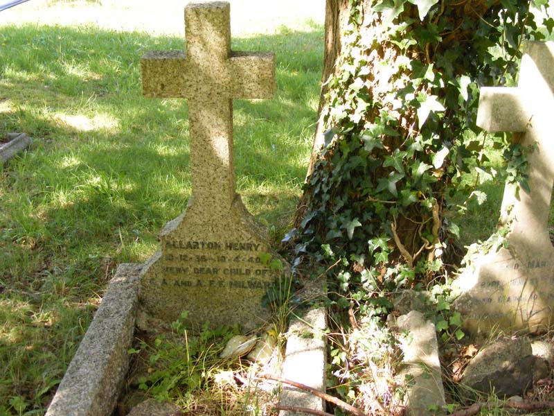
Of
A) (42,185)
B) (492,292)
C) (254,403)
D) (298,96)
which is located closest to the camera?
(254,403)

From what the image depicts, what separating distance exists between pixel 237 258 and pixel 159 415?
88cm

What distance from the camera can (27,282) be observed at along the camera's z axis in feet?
12.3

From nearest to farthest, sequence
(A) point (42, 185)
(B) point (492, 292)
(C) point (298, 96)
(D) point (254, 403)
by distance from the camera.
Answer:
(D) point (254, 403) → (B) point (492, 292) → (A) point (42, 185) → (C) point (298, 96)

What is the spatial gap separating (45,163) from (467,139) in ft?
12.2

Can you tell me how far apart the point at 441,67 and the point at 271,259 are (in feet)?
4.31

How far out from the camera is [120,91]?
637cm

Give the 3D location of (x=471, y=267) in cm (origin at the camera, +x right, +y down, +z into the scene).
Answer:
(105, 32, 319)

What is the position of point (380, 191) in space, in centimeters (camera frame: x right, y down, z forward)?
(55, -9, 317)

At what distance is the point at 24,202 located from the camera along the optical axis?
4.44m

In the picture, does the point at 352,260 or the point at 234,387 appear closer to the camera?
the point at 234,387

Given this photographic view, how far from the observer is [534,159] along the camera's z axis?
9.94ft

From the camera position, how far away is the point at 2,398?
284cm

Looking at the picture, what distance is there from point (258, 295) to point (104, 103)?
3.68 meters

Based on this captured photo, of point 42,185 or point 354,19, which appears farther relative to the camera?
point 42,185

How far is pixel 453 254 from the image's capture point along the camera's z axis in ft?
12.1

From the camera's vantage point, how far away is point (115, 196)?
4516 millimetres

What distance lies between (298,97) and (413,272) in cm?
355

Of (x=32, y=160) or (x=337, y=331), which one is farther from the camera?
(x=32, y=160)

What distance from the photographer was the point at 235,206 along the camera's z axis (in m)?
3.10

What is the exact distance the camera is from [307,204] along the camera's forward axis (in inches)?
144

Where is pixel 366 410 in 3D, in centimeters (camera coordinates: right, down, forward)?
(40, 91, 268)

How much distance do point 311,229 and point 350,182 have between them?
0.38 m
